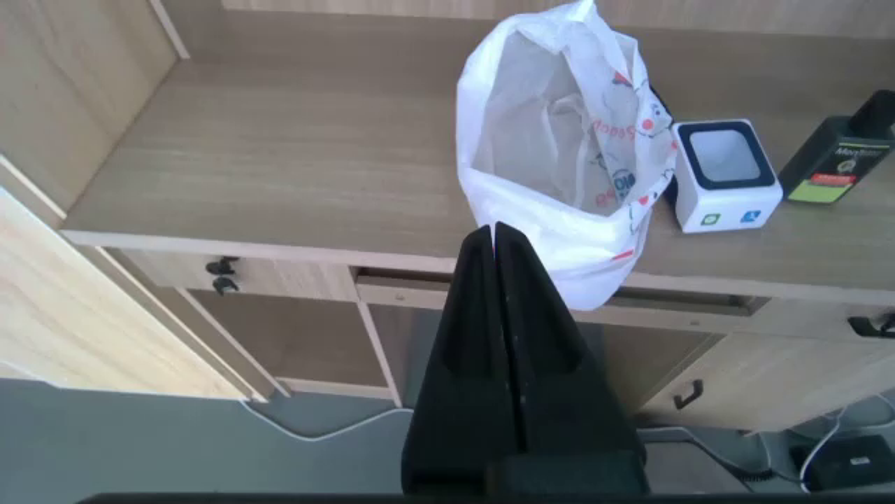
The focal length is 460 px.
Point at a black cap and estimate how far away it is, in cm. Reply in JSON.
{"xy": [871, 121], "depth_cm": 45.4}
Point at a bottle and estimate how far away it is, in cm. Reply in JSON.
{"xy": [849, 142], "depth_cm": 46.6}
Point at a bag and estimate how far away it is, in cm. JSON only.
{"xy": [567, 146], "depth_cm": 57.0}
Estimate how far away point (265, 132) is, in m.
0.60
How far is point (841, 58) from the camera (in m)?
0.71
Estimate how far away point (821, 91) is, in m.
0.66
